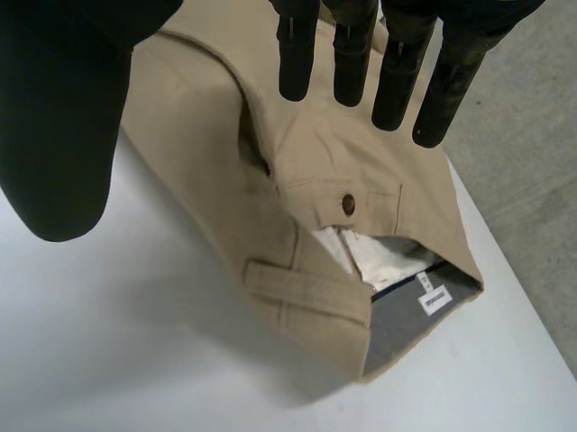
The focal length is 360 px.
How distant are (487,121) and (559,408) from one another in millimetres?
486

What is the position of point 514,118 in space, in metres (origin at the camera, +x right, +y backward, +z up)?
(0.419, -0.643, 0.173)

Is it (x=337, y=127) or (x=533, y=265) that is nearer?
(x=337, y=127)

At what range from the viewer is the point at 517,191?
0.62 metres

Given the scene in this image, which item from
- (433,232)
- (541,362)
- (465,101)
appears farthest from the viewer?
(465,101)

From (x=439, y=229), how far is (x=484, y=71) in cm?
51.1

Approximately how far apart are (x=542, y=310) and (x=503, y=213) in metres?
0.17

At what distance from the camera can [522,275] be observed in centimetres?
60.4

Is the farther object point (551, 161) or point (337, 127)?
point (551, 161)

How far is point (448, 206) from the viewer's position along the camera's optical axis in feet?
1.24

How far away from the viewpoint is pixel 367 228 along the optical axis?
32.6 cm

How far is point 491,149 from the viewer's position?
2.189 ft

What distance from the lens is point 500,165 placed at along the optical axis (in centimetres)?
65.2

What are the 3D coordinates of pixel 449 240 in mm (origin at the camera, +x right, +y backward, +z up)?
(163, -353, -28)

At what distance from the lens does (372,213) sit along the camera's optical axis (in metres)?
0.33

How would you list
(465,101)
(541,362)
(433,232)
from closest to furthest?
(433,232) → (541,362) → (465,101)

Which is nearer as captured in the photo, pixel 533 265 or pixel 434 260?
pixel 434 260

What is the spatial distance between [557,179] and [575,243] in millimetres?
108

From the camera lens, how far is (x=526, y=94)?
634 mm

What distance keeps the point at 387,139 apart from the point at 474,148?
41.3cm

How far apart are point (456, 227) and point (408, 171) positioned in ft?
0.26

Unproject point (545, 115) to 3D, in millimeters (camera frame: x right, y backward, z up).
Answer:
(450, -607, 169)

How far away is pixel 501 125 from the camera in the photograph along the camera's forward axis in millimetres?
659
